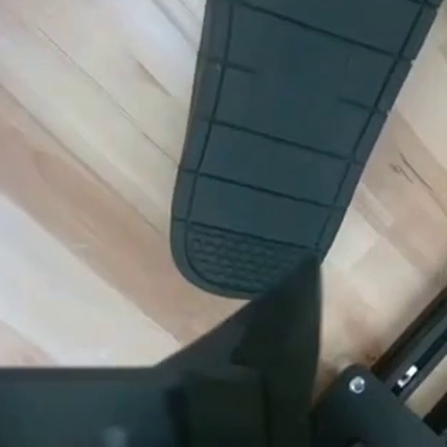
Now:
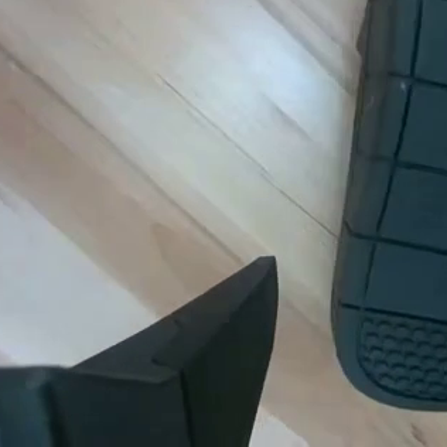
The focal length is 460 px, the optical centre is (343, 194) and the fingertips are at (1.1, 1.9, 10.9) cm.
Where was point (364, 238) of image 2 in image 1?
[189, 172]
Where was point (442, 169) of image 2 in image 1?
[245, 128]
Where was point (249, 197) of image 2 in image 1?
[112, 131]
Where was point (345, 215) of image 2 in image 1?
[183, 153]
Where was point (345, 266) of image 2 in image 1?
[175, 190]
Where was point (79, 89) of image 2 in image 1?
out of view
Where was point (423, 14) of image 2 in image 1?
[234, 17]
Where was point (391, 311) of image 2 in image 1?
[208, 225]
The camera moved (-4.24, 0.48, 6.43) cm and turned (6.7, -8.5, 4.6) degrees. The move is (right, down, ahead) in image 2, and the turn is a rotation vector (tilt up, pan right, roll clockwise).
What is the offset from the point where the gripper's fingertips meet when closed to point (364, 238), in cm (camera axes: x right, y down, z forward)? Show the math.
Match in image 1: (189, 172)
Lens distortion: small
With the camera's turn undone = (189, 172) rotated by (-6.7, 8.5, -4.6) degrees = (262, 235)
Parallax in x = 262 - 364 = -102 px
Pixels from centre = 262 - 343 = -81 px
Depth = (focal length × move right - pixels from centre × move ahead) / parallax = (460 × (-4.24) - (-81) × 6.43) / (-102) = (-1950.4 - (-520.83)) / (-102) = -1429.57 / (-102) = 14.0 cm
Right of the camera = (x - centre x) × depth / focal length = (364 - 343) × 14.0 / 460 = 0.6 cm
Down from the camera = (y - centre y) × depth / focal length = (238 - 194) × 14.0 / 460 = 1.3 cm
Offset = (right, down, depth) - fingertips = (0.6, 1.3, 14.0) - (1.1, 1.9, 10.9) = (-0.5, -0.6, 3.1) cm
Between the fingers? no
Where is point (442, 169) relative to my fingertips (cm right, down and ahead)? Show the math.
Match in image 1: (245, 128)
Lens distortion: small
With the camera's turn undone = (245, 128) rotated by (-6.7, 8.5, -4.6) degrees = (313, 188)
Parallax in x = 313 - 442 = -129 px
Pixels from centre = 313 - 343 = -30 px
Depth = (focal length × move right - pixels from centre × move ahead) / parallax = (460 × (-4.24) - (-30) × 6.43) / (-129) = (-1950.4 - (-192.9)) / (-129) = -1757.5 / (-129) = 13.6 cm
Right of the camera = (x - centre x) × depth / focal length = (442 - 343) × 13.6 / 460 = 2.9 cm
Down from the camera = (y - centre y) × depth / focal length = (169 - 194) × 13.6 / 460 = -0.7 cm
Offset = (right, down, depth) - fingertips = (2.9, -0.7, 13.6) - (1.1, 1.9, 10.9) = (1.8, -2.6, 2.7) cm
Between the fingers? no
